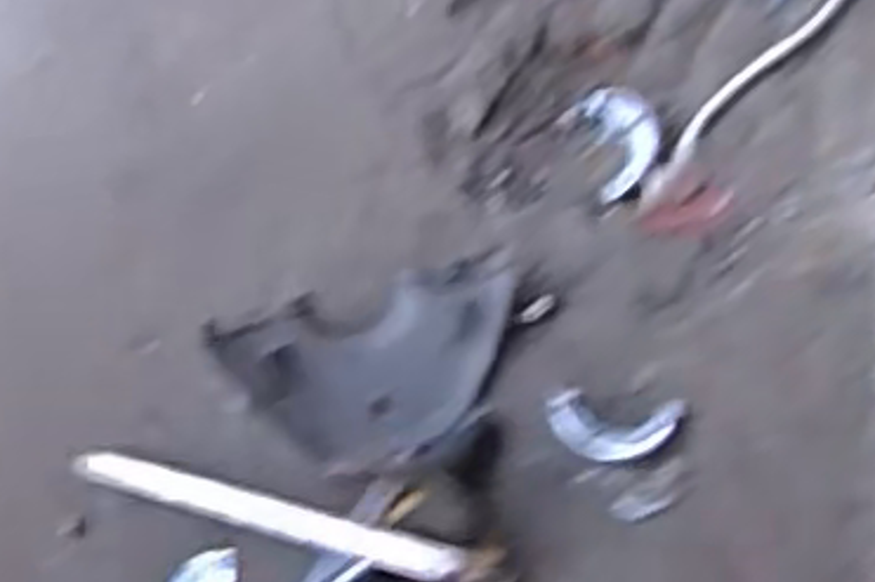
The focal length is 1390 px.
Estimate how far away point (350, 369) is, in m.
0.91
